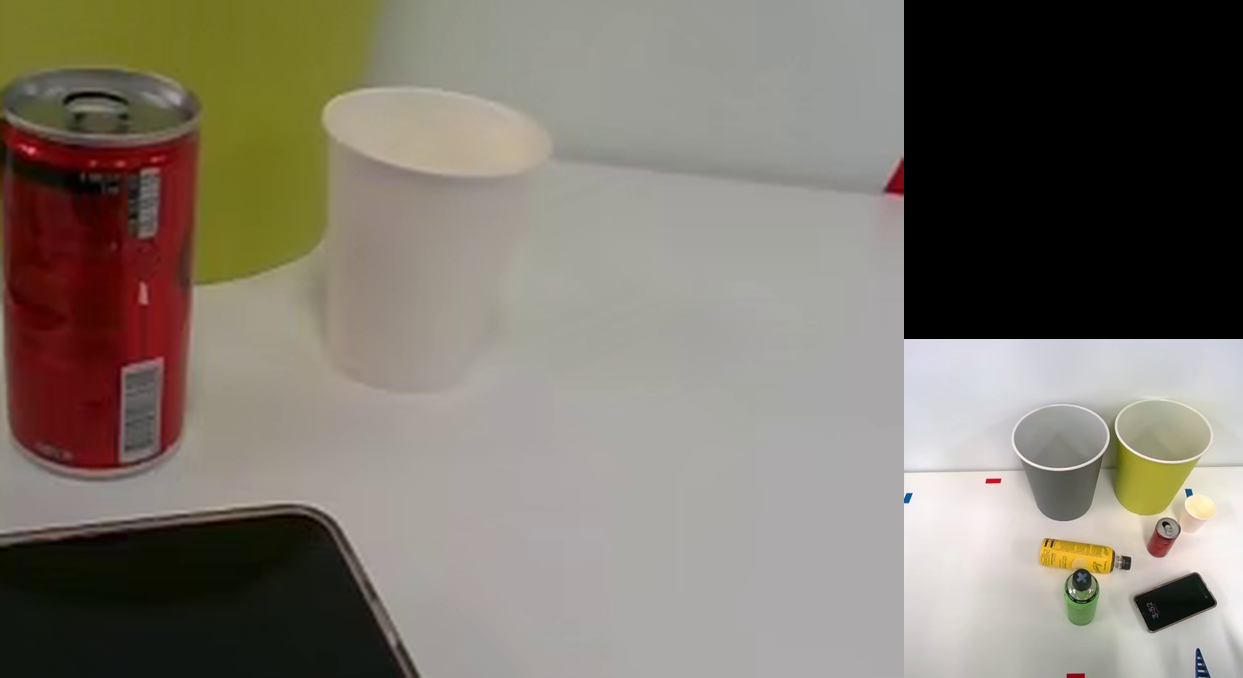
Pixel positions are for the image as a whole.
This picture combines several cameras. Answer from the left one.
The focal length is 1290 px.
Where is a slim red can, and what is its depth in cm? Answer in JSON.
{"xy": [99, 277], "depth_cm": 33.1}
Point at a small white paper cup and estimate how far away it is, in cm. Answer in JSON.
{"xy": [423, 230], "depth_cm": 38.6}
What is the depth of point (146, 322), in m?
0.344
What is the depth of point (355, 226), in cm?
40.0
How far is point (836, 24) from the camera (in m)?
0.580
